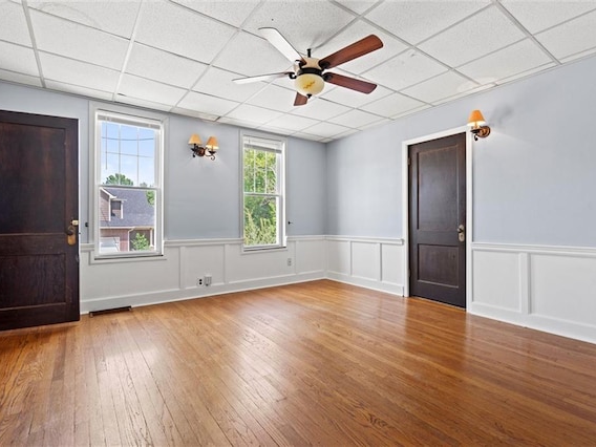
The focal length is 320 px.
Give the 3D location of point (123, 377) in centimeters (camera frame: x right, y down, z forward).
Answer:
(-126, 111, 236)

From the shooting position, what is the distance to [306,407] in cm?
195

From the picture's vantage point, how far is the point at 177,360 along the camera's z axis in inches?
104

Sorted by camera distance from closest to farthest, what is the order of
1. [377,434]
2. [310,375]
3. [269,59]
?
[377,434] → [310,375] → [269,59]

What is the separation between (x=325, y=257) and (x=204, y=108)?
11.4ft

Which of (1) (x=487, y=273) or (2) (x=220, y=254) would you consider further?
(2) (x=220, y=254)

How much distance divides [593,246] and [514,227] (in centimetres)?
70

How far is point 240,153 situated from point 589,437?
494 centimetres

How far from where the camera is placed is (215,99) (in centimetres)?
406

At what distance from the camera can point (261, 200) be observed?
5.59 meters

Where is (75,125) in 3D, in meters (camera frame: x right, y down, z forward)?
(-2.50, -1.10, 3.66)

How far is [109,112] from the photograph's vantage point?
421cm

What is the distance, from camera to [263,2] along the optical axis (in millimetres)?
2283

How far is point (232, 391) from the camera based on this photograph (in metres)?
2.15

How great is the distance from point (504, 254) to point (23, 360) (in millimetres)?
4751

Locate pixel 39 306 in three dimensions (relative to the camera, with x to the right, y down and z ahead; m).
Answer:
(-2.76, 0.89, 3.49)

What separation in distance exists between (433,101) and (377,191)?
5.35 feet

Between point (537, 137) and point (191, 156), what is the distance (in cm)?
437

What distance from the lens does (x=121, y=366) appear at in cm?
253

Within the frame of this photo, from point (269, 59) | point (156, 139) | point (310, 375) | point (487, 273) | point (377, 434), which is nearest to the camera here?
point (377, 434)

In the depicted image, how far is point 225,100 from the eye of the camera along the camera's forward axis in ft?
13.4

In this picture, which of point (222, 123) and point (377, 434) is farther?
point (222, 123)

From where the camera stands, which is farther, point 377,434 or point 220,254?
point 220,254
